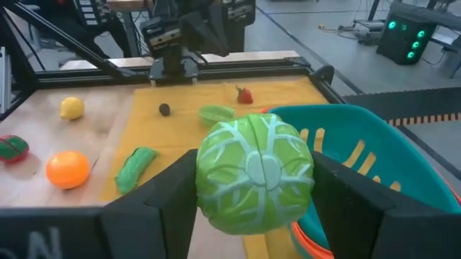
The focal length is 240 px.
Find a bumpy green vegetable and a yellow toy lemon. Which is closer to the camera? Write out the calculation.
Bumpy green vegetable: at (142, 155), depth ≈ 37.0 cm
Yellow toy lemon: at (73, 105), depth ≈ 46.6 cm
Comparison: 37.0 < 46.6
Closer to the camera: bumpy green vegetable
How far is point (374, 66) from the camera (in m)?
2.723
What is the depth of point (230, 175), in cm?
8.3
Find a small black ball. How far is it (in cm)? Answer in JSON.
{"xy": [163, 108], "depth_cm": 48.7}
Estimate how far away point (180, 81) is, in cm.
59.8
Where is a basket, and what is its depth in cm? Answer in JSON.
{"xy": [346, 133], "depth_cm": 36.4}
